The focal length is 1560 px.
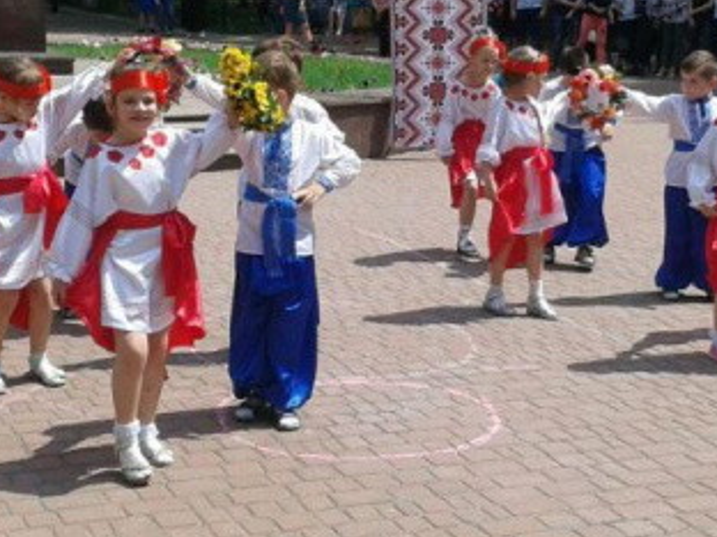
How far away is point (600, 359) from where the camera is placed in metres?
8.42

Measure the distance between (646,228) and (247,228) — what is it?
246 inches

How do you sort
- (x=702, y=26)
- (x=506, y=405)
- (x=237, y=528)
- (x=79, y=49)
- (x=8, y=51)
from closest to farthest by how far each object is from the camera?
(x=237, y=528) < (x=506, y=405) < (x=8, y=51) < (x=79, y=49) < (x=702, y=26)

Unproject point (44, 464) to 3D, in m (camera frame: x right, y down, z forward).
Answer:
(-1.31, 0.82, 6.59)

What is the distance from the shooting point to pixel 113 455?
6712 millimetres

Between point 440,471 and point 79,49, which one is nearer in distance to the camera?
point 440,471

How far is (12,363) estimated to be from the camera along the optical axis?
26.7 feet

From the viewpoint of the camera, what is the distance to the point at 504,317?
9366 mm

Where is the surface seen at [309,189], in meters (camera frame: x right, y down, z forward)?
(-0.22, -0.36, 6.97)

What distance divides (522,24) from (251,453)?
66.3ft

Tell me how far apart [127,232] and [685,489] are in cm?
249

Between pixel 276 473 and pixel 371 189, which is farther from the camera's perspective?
pixel 371 189

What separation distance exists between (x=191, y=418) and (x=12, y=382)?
1089 millimetres

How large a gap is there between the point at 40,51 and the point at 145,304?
38.9 feet

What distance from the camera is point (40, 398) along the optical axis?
7.56 metres

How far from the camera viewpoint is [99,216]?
6373 millimetres

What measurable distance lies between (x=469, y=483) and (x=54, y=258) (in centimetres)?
194

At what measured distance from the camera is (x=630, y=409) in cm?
747

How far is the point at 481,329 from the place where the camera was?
905cm

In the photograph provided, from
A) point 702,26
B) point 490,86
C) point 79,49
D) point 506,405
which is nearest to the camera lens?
point 506,405

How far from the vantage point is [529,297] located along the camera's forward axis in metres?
9.46

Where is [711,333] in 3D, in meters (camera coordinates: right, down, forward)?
(1.99, 0.37, 8.76)

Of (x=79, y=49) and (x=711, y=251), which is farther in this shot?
(x=79, y=49)
